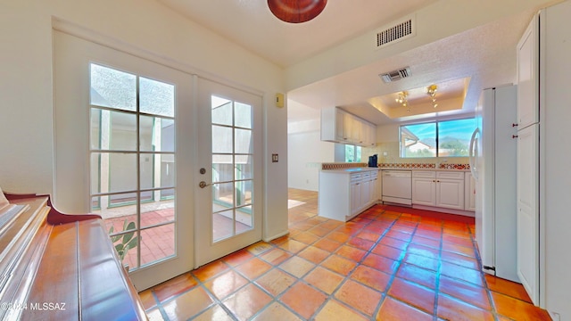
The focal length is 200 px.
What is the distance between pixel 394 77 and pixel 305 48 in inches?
41.2

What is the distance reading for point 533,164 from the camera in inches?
50.2

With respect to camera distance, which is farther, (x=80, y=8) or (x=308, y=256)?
(x=308, y=256)

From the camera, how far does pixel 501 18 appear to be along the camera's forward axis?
4.42 ft

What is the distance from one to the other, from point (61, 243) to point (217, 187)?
4.34ft

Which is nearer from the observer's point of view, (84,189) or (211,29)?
(84,189)

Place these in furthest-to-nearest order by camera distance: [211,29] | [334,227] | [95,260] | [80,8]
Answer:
[334,227], [211,29], [80,8], [95,260]

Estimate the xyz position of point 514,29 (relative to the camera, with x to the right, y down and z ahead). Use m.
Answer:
(1.68, -0.96, 1.44)

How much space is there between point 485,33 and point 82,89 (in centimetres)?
292

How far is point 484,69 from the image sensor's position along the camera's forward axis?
2002mm

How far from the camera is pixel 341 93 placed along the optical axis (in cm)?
273

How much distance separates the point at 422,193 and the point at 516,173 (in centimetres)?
252

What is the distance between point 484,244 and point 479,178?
0.63 metres

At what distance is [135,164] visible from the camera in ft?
4.97

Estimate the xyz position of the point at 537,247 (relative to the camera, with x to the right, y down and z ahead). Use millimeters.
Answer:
(1608, 555, 1248)

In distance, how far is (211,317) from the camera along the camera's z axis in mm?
1294

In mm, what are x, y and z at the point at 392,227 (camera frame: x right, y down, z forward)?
(1596, 1009, 2930)

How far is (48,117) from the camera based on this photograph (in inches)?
43.9

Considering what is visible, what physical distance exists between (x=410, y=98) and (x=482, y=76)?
1444 millimetres

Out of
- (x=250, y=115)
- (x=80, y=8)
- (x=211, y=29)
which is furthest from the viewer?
(x=250, y=115)

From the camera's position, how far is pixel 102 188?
138 centimetres

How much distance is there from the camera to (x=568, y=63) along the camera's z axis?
1.13m

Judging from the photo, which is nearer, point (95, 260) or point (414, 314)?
point (95, 260)
